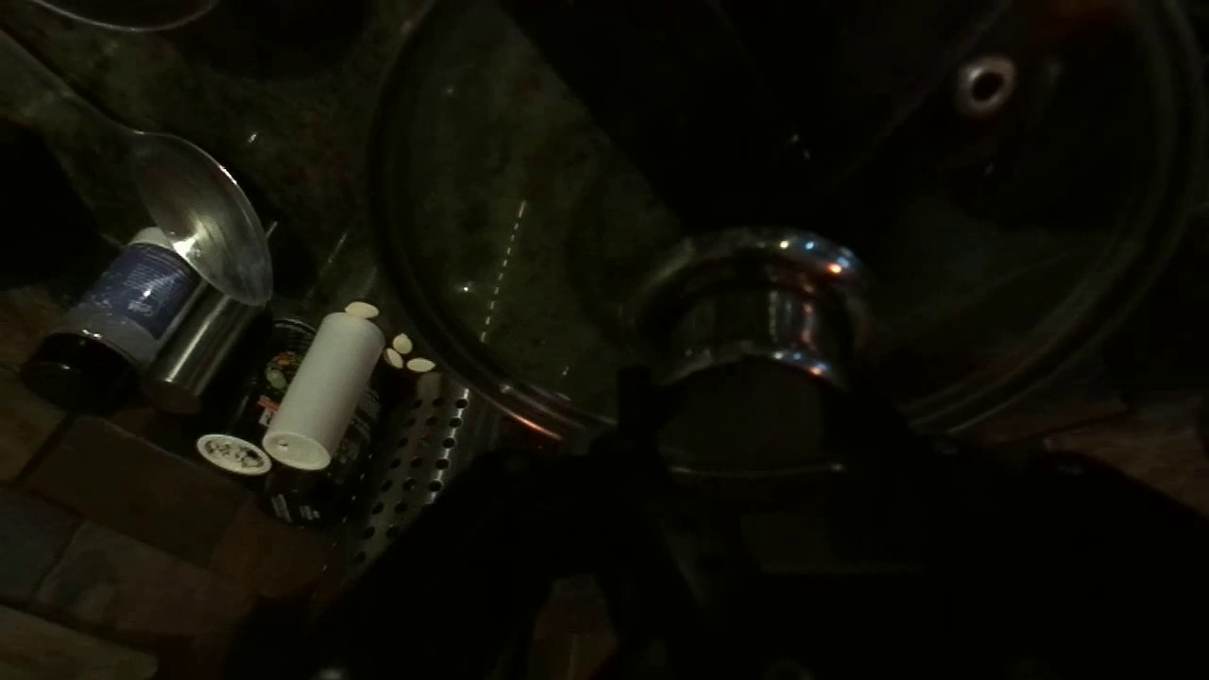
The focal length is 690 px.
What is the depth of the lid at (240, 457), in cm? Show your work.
Physical span ≈ 4.3 cm
Opposite edges: (197, 440), (270, 469)
Apparent span = √((270 − 197)² + (469 − 440)²) = 79 px
Distance from the camera = focal length × physical span / apparent span = 690 × 4.3 / 79 = 37.6 cm
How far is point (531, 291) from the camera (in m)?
0.202
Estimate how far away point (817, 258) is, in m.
0.157
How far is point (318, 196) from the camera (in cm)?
36.6
